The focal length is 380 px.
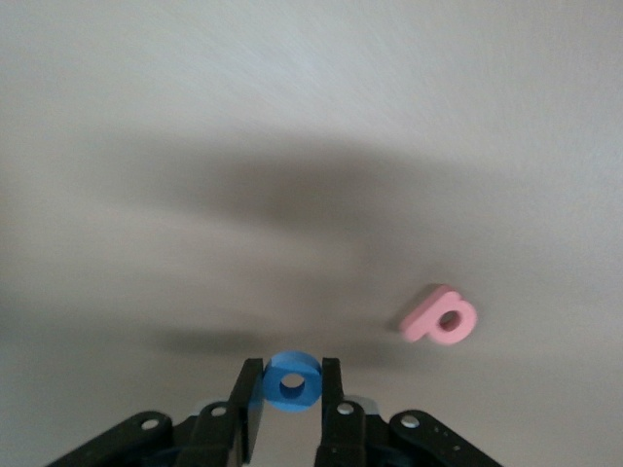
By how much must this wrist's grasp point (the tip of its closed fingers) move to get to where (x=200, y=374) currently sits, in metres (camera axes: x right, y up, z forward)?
(-0.048, -0.007, 0.028)

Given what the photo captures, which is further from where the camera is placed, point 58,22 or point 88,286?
point 88,286

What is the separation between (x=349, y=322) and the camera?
185 mm

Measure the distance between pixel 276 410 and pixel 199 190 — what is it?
0.395 feet

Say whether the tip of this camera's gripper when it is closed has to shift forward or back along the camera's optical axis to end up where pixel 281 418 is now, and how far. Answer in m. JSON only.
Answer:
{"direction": "forward", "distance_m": 0.037}

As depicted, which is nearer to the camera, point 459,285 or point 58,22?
point 58,22

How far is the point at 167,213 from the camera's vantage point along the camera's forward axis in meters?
0.167

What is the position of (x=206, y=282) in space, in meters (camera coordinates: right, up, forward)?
(-0.051, -0.021, 0.177)

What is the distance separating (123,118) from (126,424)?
0.116 metres

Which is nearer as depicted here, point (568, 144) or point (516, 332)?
point (568, 144)

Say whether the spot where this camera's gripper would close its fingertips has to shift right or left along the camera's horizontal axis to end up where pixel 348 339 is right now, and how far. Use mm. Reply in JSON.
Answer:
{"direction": "right", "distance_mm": 28}

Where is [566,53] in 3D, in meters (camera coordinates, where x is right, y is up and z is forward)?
(0.101, 0.074, 0.151)

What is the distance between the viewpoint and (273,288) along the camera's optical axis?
0.586 ft

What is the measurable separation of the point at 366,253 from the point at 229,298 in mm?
68

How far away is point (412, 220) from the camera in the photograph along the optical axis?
170 mm

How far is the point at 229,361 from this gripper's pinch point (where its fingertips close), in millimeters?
41

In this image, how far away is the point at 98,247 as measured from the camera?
171 millimetres

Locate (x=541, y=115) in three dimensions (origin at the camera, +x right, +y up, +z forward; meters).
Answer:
(0.096, 0.052, 0.158)

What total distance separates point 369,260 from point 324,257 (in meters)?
0.021

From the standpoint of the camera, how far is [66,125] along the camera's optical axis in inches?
6.13

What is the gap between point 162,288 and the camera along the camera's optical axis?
0.178 m

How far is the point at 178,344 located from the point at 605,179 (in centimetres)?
21.3

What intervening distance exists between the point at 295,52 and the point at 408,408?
0.598 feet

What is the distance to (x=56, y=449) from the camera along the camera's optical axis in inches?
8.05

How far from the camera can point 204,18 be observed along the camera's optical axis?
0.475 ft
